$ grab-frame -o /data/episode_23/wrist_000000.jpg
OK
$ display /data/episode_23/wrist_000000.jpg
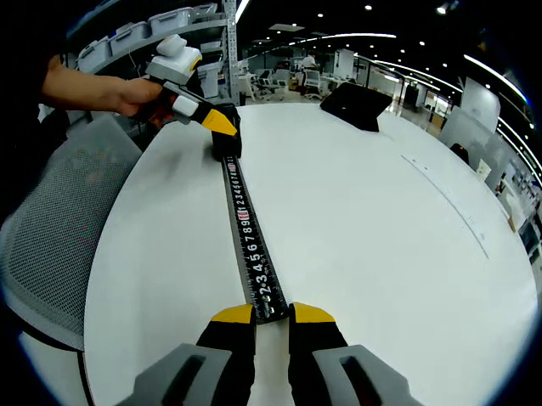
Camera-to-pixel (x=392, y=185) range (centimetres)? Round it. roughly 24 cm
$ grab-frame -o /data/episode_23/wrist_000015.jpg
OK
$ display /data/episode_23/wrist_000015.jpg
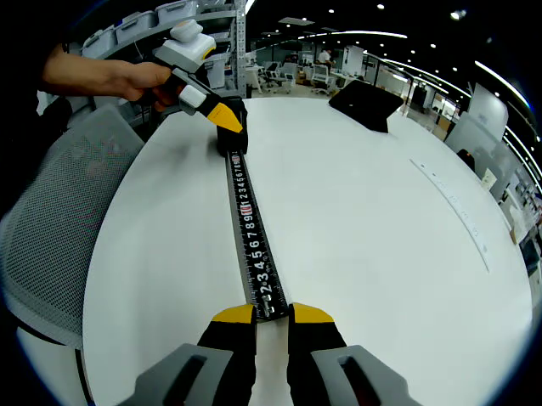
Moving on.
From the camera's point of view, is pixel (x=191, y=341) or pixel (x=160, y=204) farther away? pixel (x=160, y=204)
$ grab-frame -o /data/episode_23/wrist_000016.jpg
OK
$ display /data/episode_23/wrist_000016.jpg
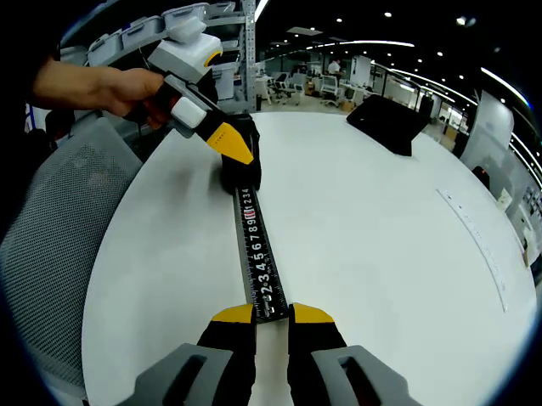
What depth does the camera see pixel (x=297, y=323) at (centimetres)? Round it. roughly 8 cm
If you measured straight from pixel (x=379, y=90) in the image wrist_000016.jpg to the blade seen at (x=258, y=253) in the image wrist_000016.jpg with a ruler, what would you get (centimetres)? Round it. roughly 581 cm
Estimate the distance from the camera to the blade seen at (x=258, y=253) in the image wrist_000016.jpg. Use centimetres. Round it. roughly 14 cm
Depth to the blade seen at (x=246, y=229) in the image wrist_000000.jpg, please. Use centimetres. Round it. roughly 16 cm
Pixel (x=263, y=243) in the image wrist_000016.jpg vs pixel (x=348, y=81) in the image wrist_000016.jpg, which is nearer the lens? pixel (x=263, y=243) in the image wrist_000016.jpg
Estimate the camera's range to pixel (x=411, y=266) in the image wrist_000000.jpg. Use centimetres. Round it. roughly 14 cm
